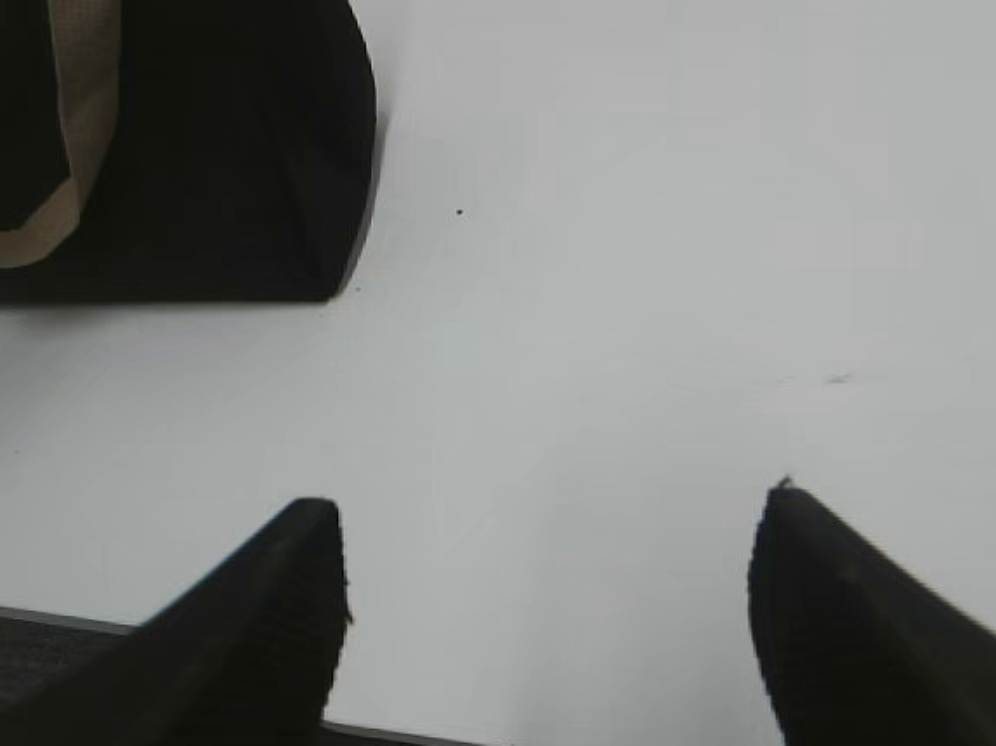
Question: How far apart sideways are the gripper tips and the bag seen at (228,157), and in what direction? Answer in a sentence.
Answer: For the fingers to line up with the bag seen at (228,157), the hand should shift 13.1 cm left.

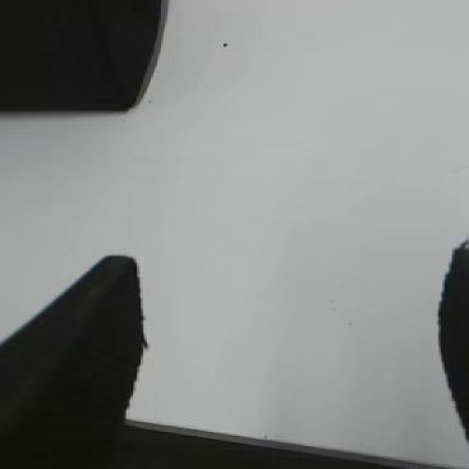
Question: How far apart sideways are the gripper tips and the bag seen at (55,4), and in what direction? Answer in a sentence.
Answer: For the fingers to line up with the bag seen at (55,4), the hand should shift 13.2 cm left.

